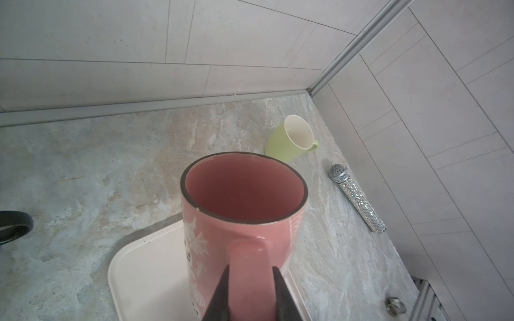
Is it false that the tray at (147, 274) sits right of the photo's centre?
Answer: yes
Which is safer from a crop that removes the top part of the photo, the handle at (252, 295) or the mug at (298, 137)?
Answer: the handle
